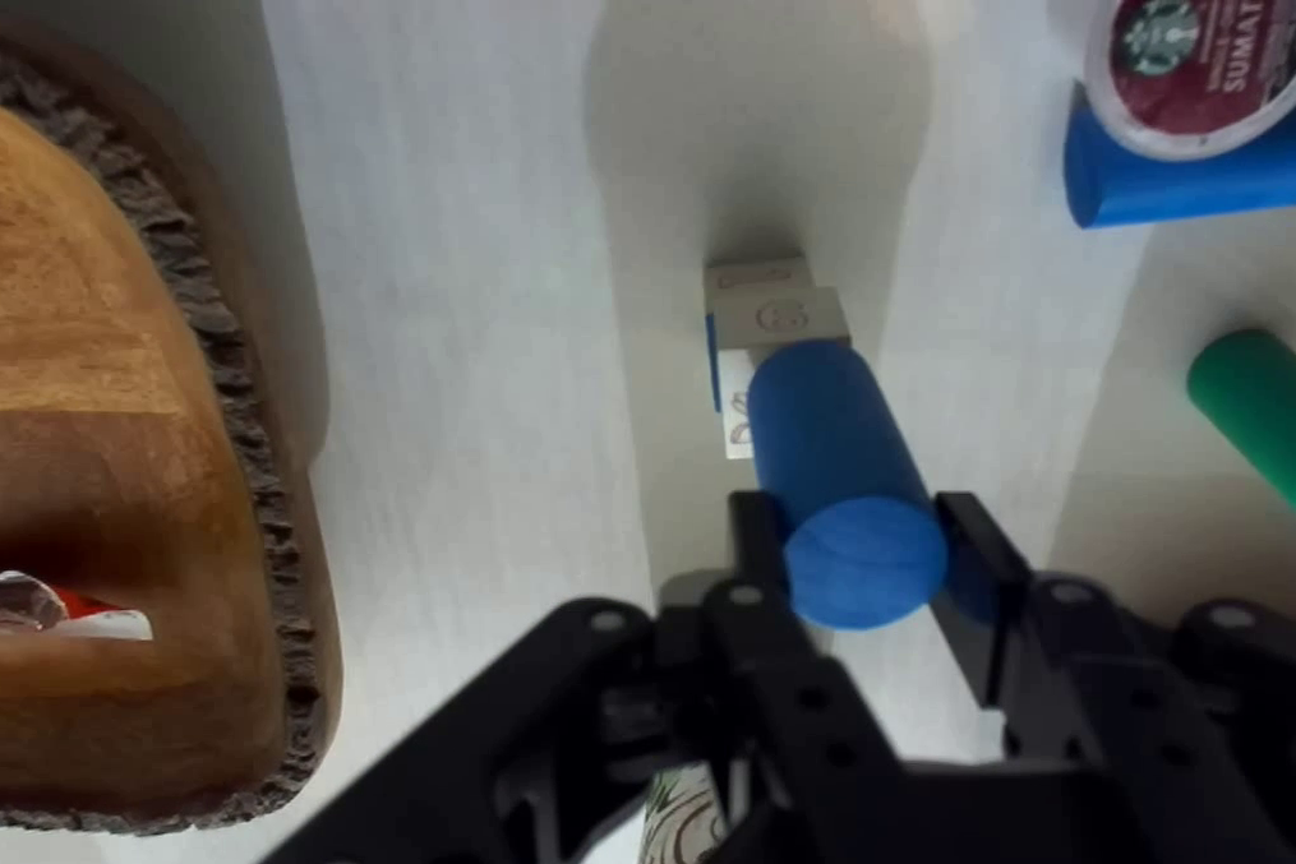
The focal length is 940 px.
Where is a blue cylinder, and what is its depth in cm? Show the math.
Pixel: (840, 480)
Endpoints: (776, 501), (915, 464)
Apparent size = √((915 - 776)² + (501 - 464)²) = 144 px
Physical size ≈ 2.6 cm
Depth = focal length · physical size / apparent size = 940 · 2.6 / 144 = 17.0 cm
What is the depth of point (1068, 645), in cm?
11.5
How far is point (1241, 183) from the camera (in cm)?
21.4
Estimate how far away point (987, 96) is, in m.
0.234
